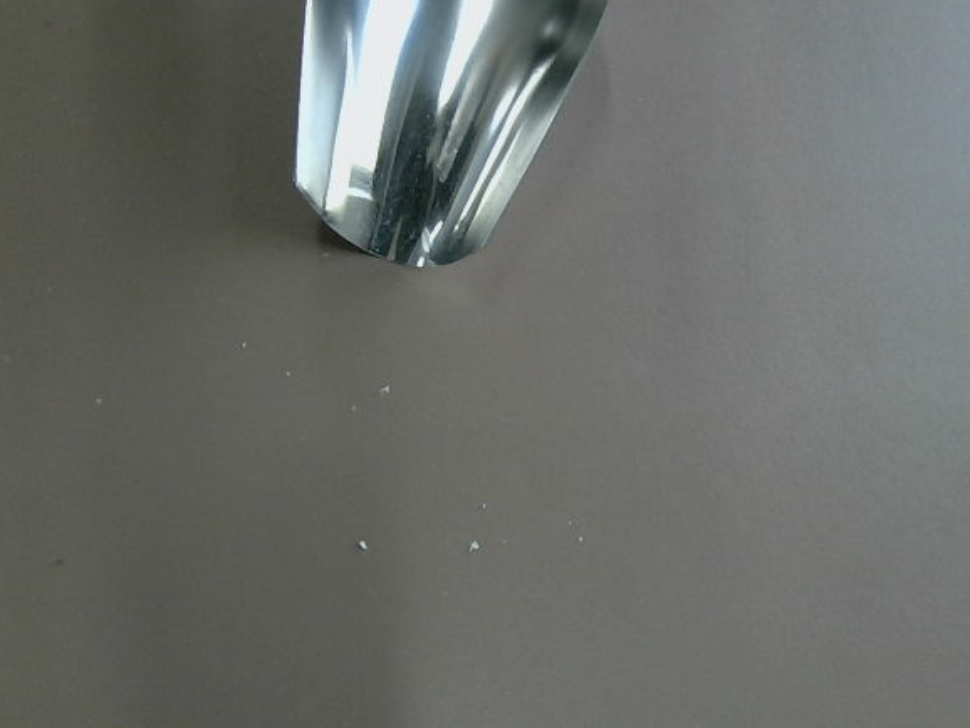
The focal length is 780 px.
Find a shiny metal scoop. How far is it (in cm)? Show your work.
Location: (448, 31)
Opposite edges: (303, 80), (562, 97)
Size in the image = √((562 - 303)² + (97 - 80)²) = 260 px
Physical size ≈ 8.7 cm
Distance = focal length × physical size / size in the image = 780 × 8.7 / 260 = 26.1 cm
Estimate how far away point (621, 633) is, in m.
0.279
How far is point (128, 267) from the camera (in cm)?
27.9
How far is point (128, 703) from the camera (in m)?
0.271
